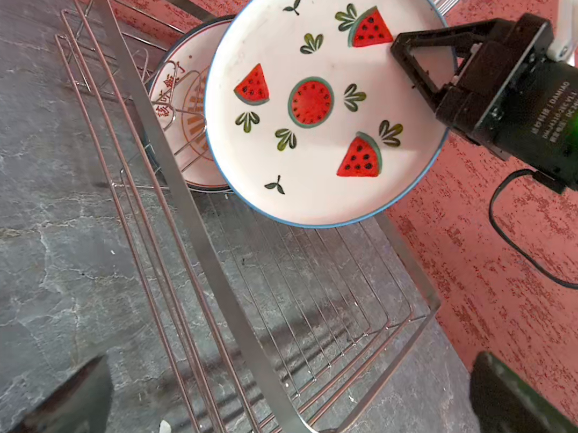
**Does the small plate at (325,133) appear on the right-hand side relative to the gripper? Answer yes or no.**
yes

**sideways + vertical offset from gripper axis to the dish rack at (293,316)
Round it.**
1 cm to the right; 22 cm down

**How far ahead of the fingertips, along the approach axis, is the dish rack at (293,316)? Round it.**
22 cm

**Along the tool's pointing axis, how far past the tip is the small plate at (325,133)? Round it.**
22 cm

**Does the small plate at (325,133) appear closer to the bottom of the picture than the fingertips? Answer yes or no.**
no

